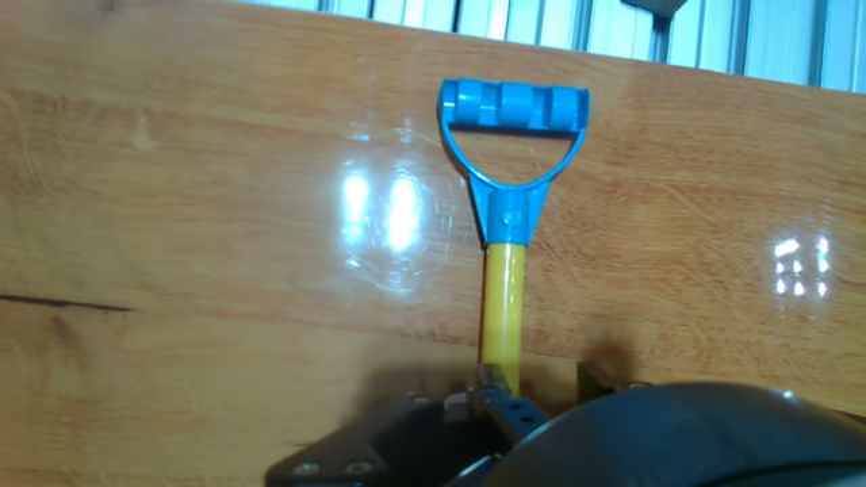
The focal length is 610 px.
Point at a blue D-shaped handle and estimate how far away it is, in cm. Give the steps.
Location: (489, 106)
Edge pixels: (503, 242), (515, 83)
Apparent span = √((515 − 503)² + (242 − 83)²) = 159 px
Actual span ≈ 8.1 cm
Depth = focal length × actual span / apparent span = 610 × 8.1 / 159 = 31.1 cm
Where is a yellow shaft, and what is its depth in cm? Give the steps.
Location: (504, 279)
Edge pixels: (484, 318), (522, 320)
Apparent span = √((522 − 484)² + (320 − 318)²) = 38 px
Actual span ≈ 1.9 cm
Depth = focal length × actual span / apparent span = 610 × 1.9 / 38 = 30.5 cm
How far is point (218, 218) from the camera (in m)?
0.316
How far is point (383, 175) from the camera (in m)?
0.323
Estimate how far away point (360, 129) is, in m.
0.324
